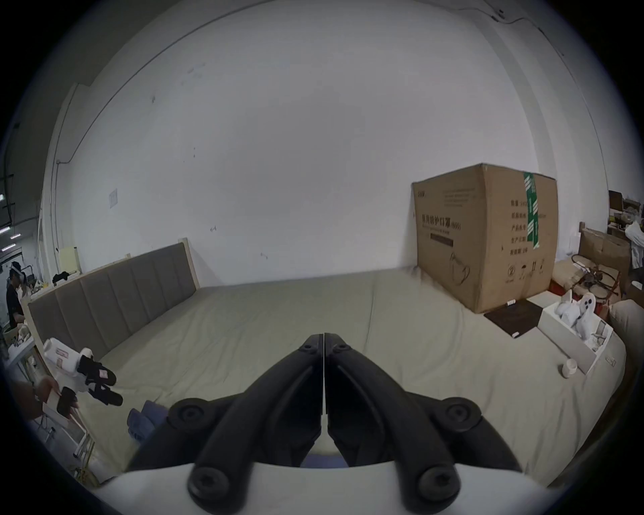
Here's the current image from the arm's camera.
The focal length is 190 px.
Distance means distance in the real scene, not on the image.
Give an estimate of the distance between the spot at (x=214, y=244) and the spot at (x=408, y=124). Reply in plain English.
Between the spot at (x=214, y=244) and the spot at (x=408, y=124), the distance is 57.3 inches.
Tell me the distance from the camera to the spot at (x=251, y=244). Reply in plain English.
The depth at the spot at (x=251, y=244) is 44.5 inches.
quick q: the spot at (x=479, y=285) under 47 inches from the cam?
Yes
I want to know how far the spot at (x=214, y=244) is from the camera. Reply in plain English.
The camera sees the spot at (x=214, y=244) at a depth of 45.1 inches.
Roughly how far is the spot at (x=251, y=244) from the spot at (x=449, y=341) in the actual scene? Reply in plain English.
The vector from the spot at (x=251, y=244) to the spot at (x=449, y=341) has a length of 43.8 inches.
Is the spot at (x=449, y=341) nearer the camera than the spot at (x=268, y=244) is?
Yes
